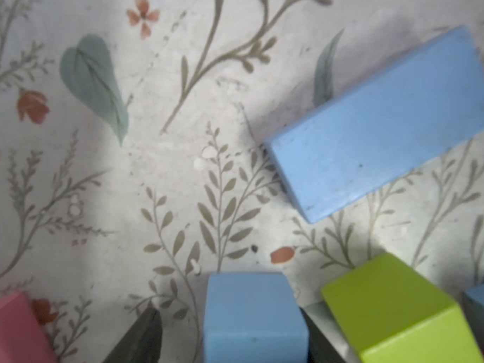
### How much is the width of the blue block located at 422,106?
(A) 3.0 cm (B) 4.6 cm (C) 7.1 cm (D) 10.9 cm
(A)

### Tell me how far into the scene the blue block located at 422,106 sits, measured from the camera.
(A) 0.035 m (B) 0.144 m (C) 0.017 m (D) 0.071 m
(D)

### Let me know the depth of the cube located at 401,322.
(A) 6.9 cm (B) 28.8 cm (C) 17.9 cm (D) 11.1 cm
(A)

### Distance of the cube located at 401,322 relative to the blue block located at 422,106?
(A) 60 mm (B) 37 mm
(A)

